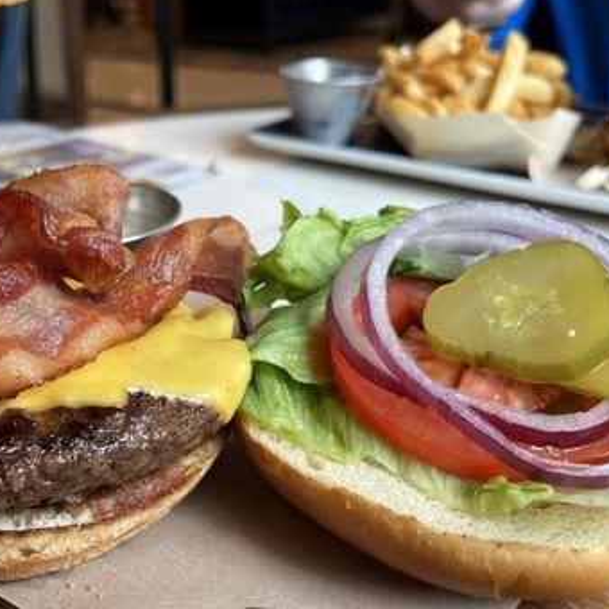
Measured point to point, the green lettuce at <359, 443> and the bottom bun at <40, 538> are 8.1 centimetres apart.
